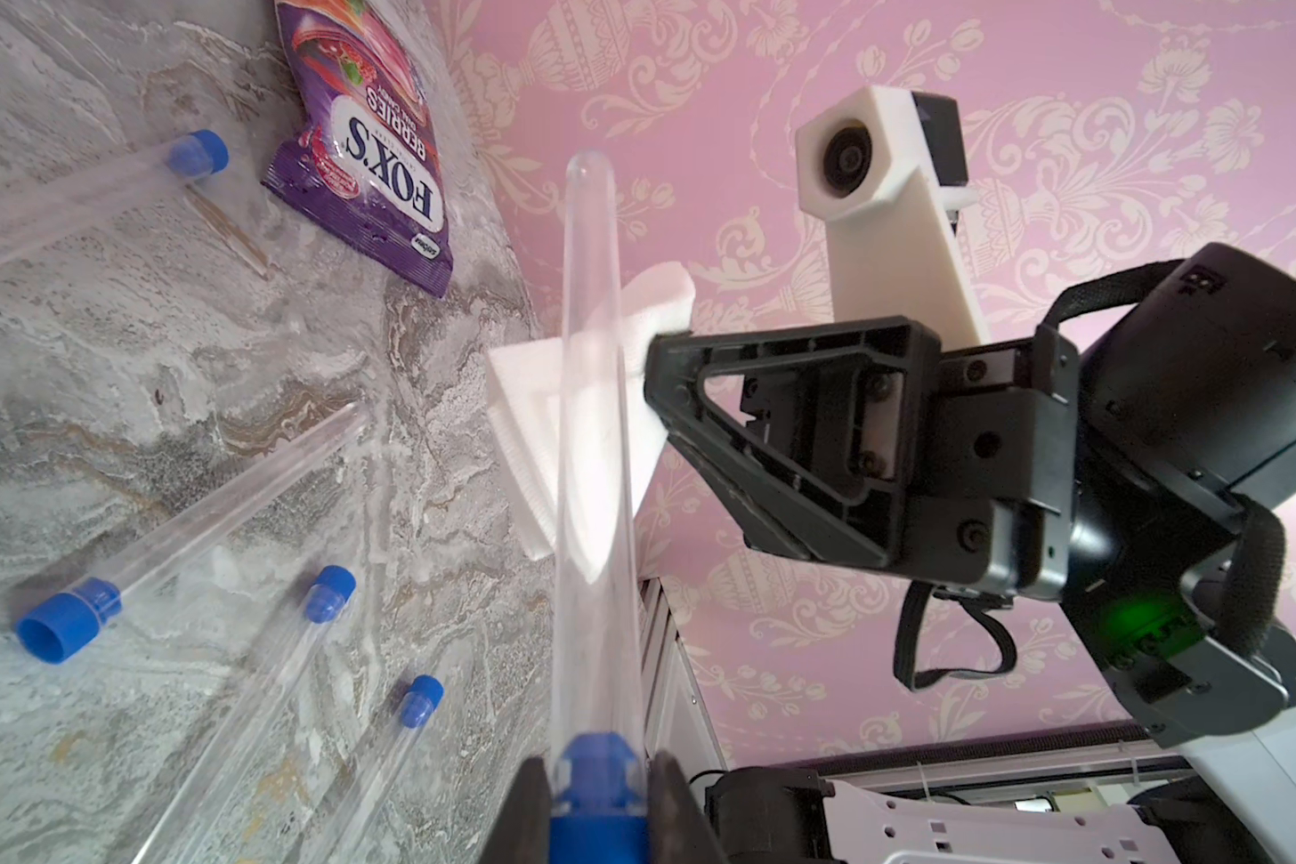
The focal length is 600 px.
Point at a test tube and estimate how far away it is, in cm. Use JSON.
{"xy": [64, 624], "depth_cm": 16.1}
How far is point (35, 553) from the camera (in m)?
0.171
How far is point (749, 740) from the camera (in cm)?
76.5
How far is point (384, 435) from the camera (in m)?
0.324
